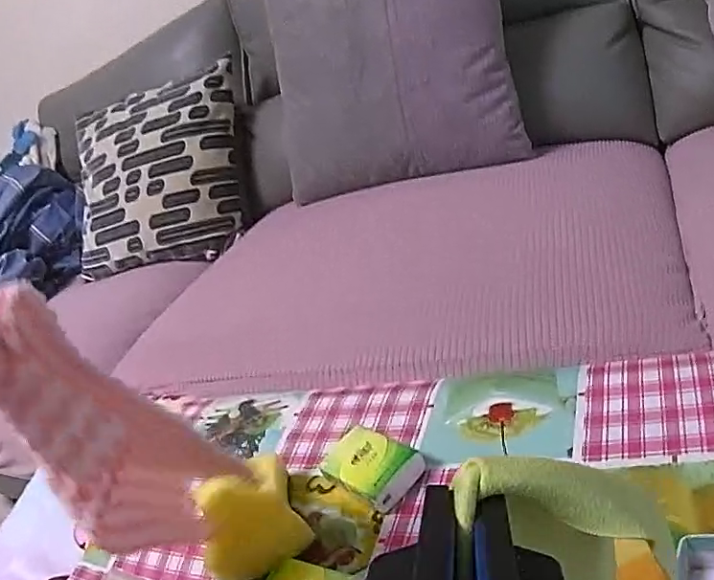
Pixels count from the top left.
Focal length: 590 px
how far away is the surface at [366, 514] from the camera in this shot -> The z-distance from the camera to the surface at [366, 514] is 38.1 centimetres.
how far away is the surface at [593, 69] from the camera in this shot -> The z-distance from the camera to the surface at [593, 69] is 83.5 centimetres.
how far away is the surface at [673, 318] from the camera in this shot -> The z-distance from the camera to the surface at [673, 318] is 45.9 centimetres.
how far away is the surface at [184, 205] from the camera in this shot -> The z-distance from the camera to the surface at [184, 205] is 106.9 centimetres.
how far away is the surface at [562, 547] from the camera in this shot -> The z-distance from the camera to the surface at [562, 547] is 11.6 centimetres.
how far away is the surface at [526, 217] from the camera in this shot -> The z-distance from the camera to the surface at [526, 217] is 68.5 centimetres.
